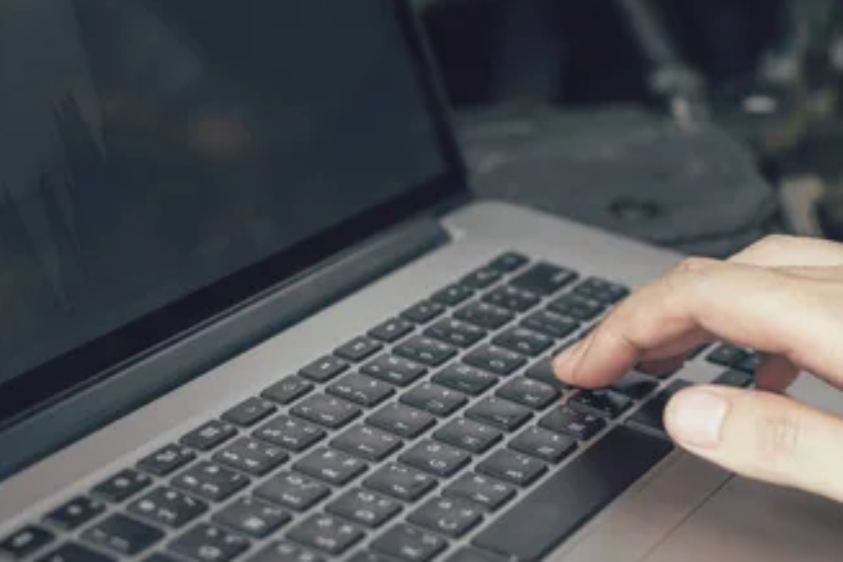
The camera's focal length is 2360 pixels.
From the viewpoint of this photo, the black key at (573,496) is 29.2 inches away.
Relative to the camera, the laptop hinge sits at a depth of 30.8 inches.
